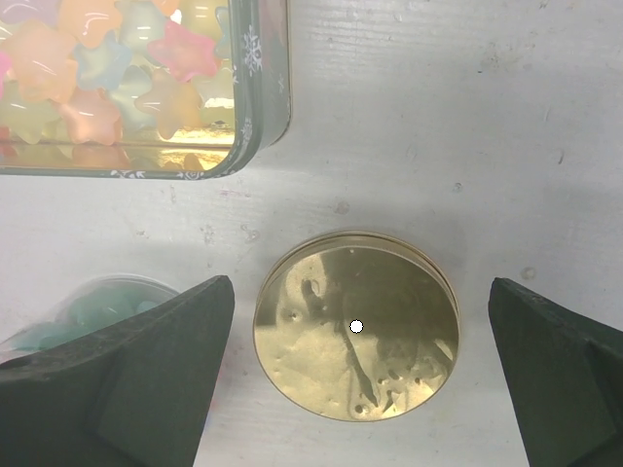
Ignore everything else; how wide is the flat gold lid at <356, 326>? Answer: 8.1 centimetres
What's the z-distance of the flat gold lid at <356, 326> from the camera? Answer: 16.4 centimetres
